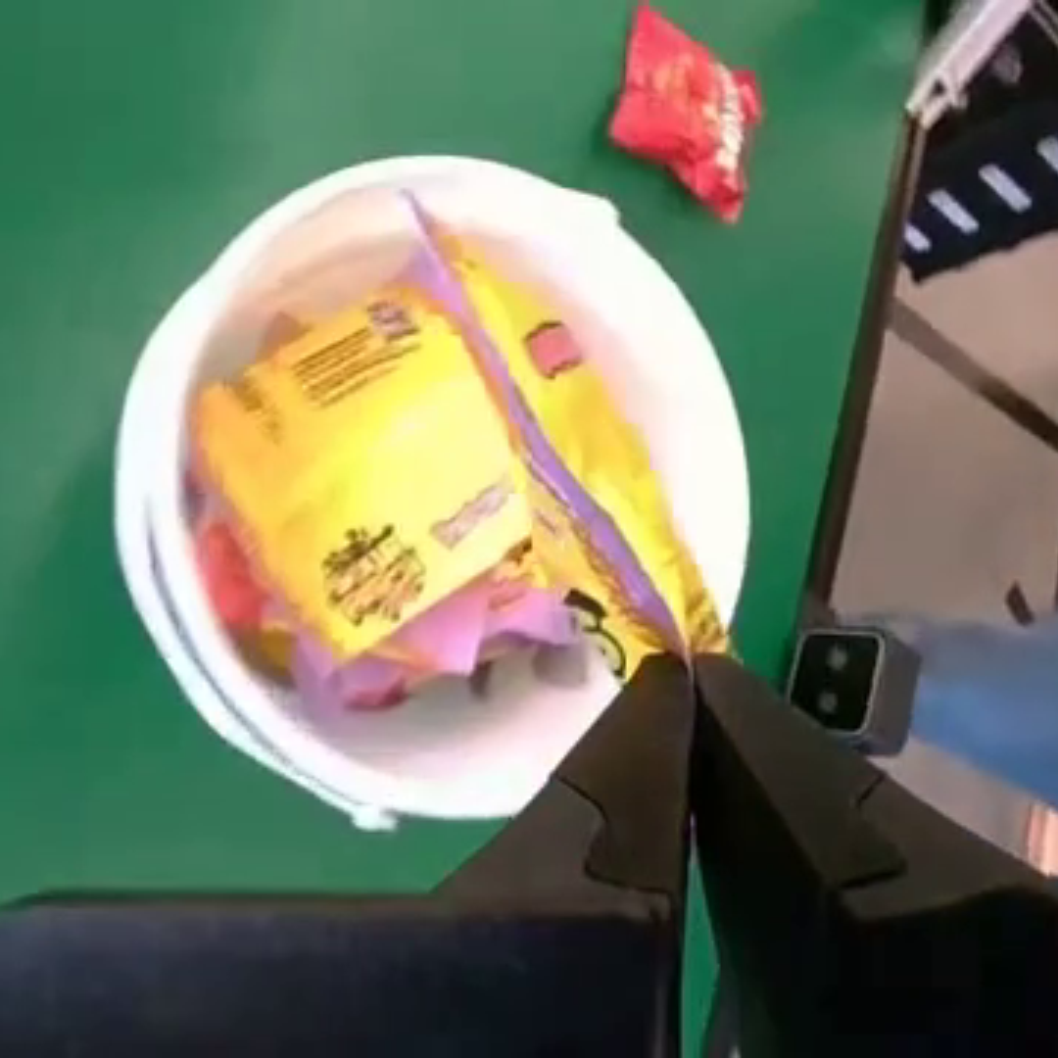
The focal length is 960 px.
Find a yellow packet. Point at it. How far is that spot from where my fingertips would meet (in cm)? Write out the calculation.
Where the fingertips would meet: at (697, 703), depth ≈ 11.0 cm
Yellow packet: at (357, 465), depth ≈ 23.1 cm
Ahead = object depth - fingertip depth = 23.1 - 11.0 = 12.1 cm
Right of the fingertips ≈ -7.1 cm
Down from the fingertips ≈ -3.6 cm
Straight-line distance = sqrt(ahead^2 + right^2 + down^2) = sqrt(12.1^2 + (-7.1)^2 + (-3.6)^2) = 14.5 cm
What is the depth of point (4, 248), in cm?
26.5
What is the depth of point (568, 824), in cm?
6.6
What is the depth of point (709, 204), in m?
0.410
